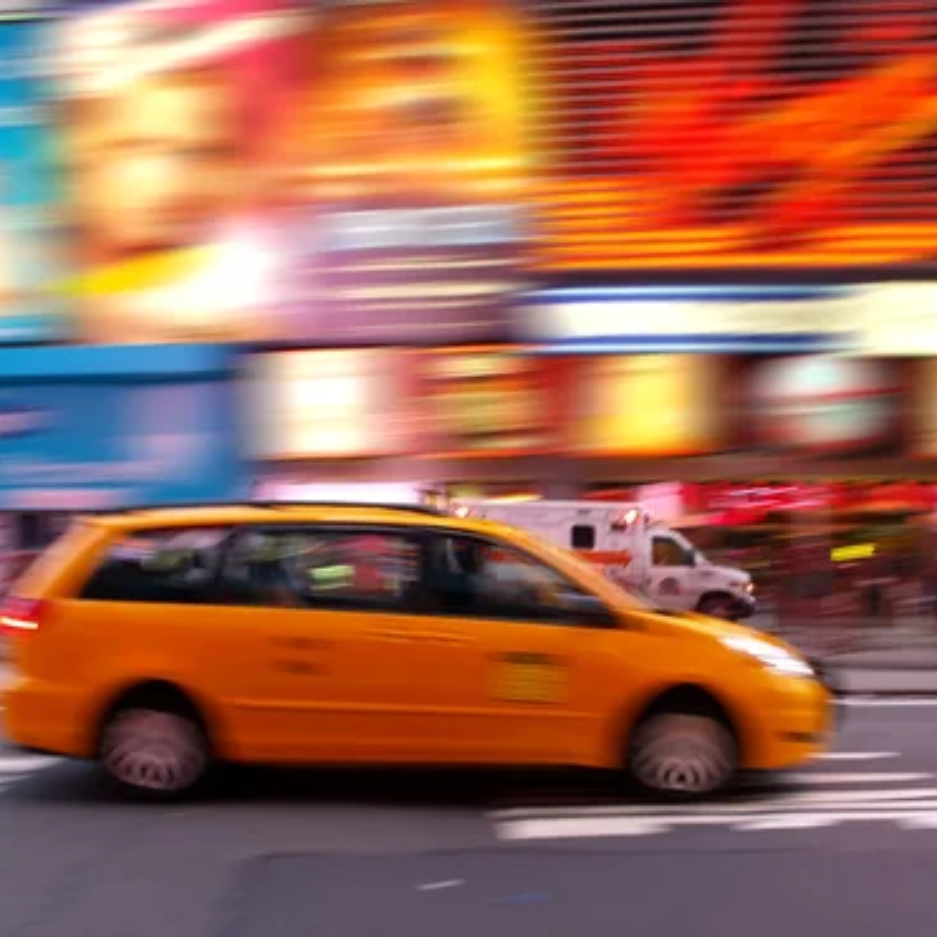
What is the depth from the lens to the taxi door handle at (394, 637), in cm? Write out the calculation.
Edge pixels: (368, 631), (414, 638)
Actual size parallel to the image plane ≈ 24.3 cm
Size in the image = √((414 − 368)² + (638 − 631)²) = 47 px
Focal length ≈ 1550 px
Depth = focal length × actual size ÷ size in the image = 1550 × 24.3 ÷ 47 = 801.4 cm
